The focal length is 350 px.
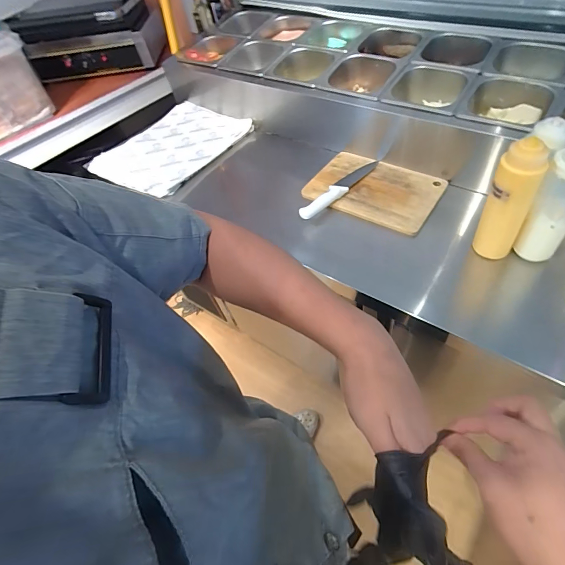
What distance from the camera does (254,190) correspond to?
115.8 centimetres

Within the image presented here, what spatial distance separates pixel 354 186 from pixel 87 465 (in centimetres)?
74.3

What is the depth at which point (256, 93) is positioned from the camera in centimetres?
110.5

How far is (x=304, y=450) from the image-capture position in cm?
40.3

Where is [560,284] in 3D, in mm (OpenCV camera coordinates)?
(543, 4, 617)

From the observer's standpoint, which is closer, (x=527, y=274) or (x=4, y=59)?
(x=527, y=274)

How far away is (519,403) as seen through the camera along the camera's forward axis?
0.295 meters

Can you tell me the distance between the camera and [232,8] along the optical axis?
1220 mm

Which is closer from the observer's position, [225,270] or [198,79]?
[225,270]

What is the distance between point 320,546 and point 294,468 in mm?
70

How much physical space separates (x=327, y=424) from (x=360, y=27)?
52.86 inches

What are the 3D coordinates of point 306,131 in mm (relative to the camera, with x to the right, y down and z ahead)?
(75, -418, 948)

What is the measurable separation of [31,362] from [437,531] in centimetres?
27.1

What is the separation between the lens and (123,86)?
131.6cm

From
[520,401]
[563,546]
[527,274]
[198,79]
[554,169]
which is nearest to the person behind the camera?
[563,546]

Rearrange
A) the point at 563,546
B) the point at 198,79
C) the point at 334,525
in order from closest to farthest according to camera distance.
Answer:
the point at 563,546, the point at 334,525, the point at 198,79

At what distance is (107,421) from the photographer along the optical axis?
20.4 cm

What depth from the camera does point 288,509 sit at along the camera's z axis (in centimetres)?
32.0

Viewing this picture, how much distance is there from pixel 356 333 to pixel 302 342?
3.418 feet

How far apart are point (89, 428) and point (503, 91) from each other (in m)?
0.956

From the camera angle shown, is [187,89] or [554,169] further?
[187,89]

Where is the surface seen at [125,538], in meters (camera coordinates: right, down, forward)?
(-0.066, 0.111, 0.165)

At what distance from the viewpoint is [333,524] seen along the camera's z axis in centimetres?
37.0
